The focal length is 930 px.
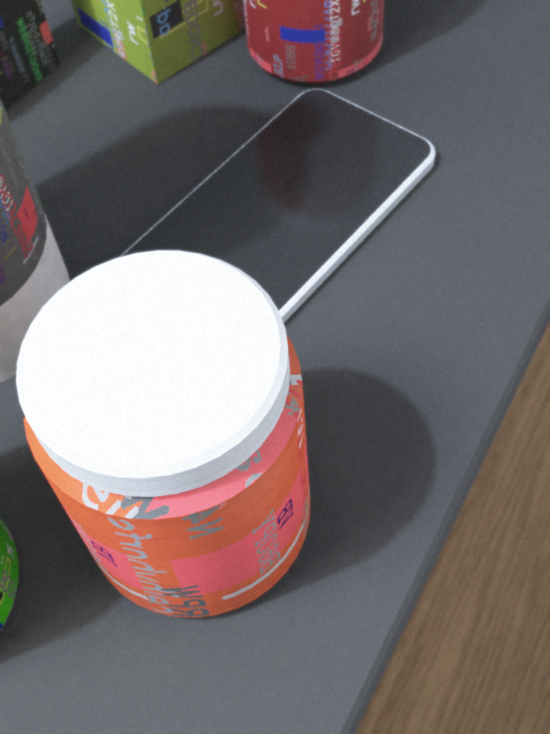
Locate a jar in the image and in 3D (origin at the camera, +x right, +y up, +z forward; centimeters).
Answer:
[171,428], at (-2.6, -1.6, 23.9)

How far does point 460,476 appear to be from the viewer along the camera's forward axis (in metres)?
0.343

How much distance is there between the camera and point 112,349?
0.253 m

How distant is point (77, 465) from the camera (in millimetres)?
237

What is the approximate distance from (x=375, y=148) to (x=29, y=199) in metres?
0.163

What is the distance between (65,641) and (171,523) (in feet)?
0.314

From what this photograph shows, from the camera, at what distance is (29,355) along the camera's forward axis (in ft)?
0.833

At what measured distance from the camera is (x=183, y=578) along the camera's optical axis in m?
0.283

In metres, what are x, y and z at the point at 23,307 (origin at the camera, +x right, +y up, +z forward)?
(-0.097, 0.023, 0.359)

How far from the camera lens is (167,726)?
0.987 ft

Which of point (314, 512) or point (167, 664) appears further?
point (314, 512)

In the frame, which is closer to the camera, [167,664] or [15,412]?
[167,664]

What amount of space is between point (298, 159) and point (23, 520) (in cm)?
20.0

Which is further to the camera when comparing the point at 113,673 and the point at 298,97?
the point at 298,97

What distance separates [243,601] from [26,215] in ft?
0.522

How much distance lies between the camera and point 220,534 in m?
0.264

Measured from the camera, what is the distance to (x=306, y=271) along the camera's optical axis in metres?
0.389

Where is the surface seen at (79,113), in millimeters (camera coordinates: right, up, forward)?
(-97, 125, 463)
